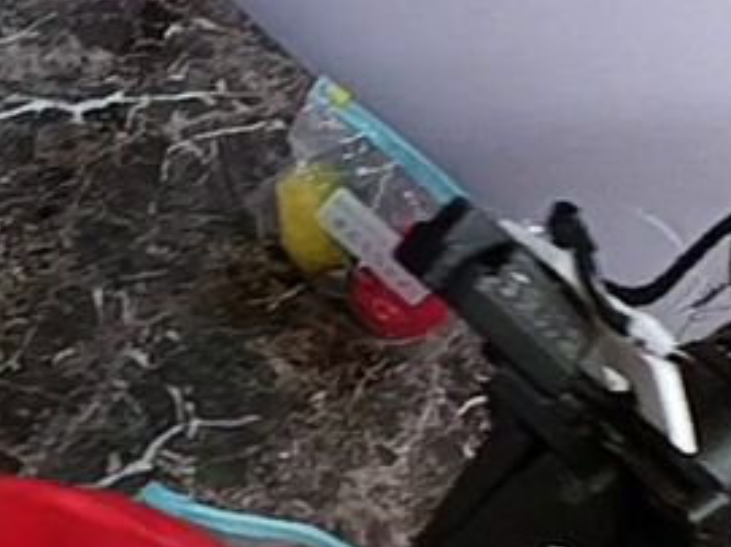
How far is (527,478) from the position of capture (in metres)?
0.255

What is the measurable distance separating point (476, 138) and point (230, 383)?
1.430ft

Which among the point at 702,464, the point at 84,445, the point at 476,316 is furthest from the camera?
the point at 84,445

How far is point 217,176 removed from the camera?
0.660 m

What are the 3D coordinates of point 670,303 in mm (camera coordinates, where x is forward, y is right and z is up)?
(834, 285, -24)

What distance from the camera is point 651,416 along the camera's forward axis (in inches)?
9.60

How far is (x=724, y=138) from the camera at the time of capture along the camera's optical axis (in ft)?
2.510

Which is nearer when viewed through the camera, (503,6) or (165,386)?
(165,386)

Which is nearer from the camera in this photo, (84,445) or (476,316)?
(476,316)

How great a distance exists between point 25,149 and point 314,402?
0.802ft

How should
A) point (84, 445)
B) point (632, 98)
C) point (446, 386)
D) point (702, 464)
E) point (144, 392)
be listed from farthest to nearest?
1. point (632, 98)
2. point (446, 386)
3. point (144, 392)
4. point (84, 445)
5. point (702, 464)

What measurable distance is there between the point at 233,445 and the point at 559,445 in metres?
0.286

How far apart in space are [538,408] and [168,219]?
379mm

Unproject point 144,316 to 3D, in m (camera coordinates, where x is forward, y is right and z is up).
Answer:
(0.530, -0.129, -0.025)

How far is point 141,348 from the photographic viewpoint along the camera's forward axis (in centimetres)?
51.1

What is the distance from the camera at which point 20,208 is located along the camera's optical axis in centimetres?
52.4

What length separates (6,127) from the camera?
56.3cm

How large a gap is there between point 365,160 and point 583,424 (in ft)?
1.175

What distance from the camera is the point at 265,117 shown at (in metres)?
0.748

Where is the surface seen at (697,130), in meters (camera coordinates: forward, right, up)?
(0.774, 0.293, 0.125)

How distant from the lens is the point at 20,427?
1.411 ft

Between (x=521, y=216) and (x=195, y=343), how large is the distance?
436mm
